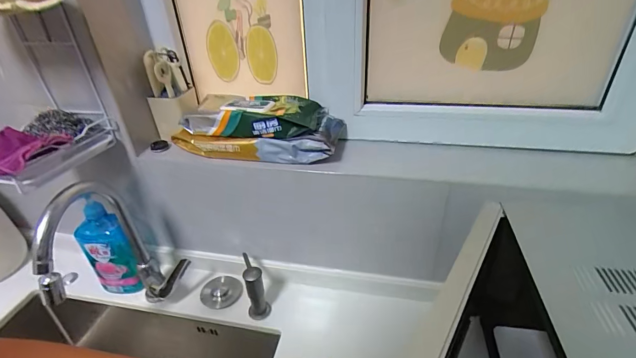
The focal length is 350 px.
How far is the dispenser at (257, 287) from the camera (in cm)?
73.2
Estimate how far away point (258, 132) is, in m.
0.64
